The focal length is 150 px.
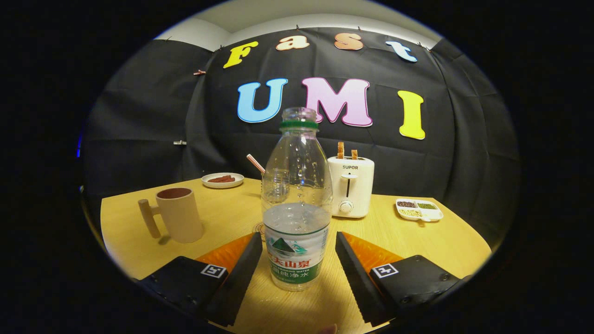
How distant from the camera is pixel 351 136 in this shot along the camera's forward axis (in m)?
0.635

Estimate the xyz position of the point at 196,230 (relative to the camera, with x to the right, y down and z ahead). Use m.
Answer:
(-0.204, 0.129, 0.223)

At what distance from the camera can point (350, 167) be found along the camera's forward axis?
33.8 centimetres

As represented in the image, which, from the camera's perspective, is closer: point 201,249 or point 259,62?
point 201,249

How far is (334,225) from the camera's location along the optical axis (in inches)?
12.86

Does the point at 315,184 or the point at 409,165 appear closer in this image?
the point at 315,184

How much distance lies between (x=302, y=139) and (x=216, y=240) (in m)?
0.265

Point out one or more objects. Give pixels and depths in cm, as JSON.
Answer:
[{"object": "cup", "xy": [178, 214], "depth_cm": 19.2}, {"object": "uncapped bottle", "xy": [297, 204], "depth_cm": 11.3}]

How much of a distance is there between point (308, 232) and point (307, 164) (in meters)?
0.062

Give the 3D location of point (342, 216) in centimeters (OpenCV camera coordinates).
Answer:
(10.1, 12.4, 35.6)

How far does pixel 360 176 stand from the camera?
333 millimetres

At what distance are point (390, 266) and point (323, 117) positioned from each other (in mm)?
692

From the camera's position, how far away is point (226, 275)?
2.50 inches

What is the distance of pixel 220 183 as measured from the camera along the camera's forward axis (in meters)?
0.552

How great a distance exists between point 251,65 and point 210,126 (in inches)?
21.91

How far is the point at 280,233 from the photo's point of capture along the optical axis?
4.41 inches

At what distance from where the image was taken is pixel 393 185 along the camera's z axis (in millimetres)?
618

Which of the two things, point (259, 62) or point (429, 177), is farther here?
point (259, 62)
